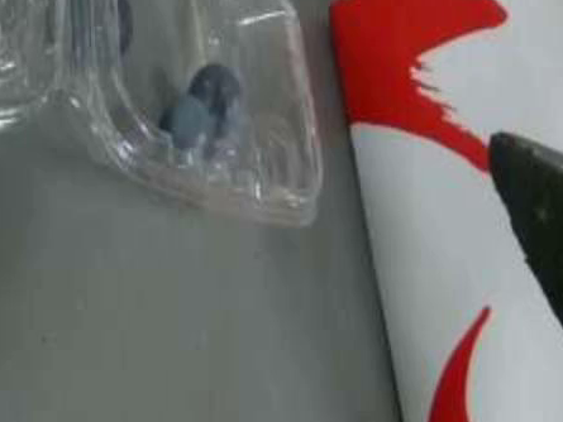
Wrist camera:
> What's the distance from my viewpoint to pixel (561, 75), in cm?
Around 31.5cm.
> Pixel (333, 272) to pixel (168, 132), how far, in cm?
Around 13.0cm.
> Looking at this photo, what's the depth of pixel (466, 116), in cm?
Around 33.5cm.
